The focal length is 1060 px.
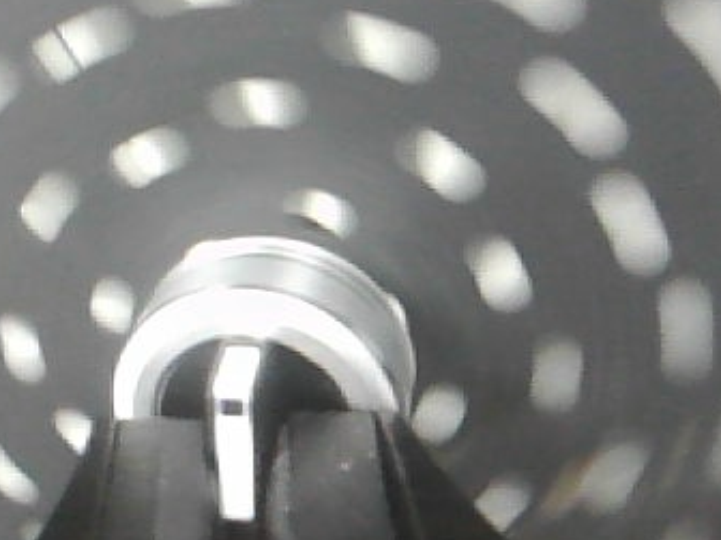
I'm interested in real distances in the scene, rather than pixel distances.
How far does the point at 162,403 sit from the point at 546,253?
5.1cm

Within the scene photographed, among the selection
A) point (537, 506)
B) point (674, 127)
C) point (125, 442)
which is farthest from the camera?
point (537, 506)

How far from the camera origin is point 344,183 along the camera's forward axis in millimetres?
136

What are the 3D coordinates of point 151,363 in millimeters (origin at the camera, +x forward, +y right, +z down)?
(114, -23, 10)

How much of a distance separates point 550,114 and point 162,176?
49 millimetres

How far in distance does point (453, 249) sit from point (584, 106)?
0.02 m

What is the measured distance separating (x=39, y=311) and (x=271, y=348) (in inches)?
1.74

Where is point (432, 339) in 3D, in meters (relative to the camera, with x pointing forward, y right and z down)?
(0.142, 0.009, 0.009)

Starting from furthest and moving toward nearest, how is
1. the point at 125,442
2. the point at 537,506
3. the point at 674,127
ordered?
the point at 537,506 → the point at 674,127 → the point at 125,442

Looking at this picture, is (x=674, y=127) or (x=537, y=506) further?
(x=537, y=506)

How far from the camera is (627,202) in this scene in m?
0.13

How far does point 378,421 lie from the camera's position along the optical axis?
0.11 meters

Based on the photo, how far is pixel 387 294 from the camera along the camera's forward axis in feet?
0.44

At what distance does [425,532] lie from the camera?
87mm

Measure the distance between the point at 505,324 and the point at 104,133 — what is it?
0.06 metres

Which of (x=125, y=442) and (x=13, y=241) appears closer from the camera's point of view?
(x=125, y=442)

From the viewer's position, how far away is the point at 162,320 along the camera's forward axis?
11.4cm

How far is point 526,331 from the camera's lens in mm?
139

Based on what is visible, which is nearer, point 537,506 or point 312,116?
point 312,116

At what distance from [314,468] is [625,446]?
0.187 ft

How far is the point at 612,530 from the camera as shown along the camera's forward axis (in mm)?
150

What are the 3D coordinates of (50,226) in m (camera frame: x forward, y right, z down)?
(0.135, -0.040, -0.006)

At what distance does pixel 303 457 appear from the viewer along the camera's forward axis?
100 mm
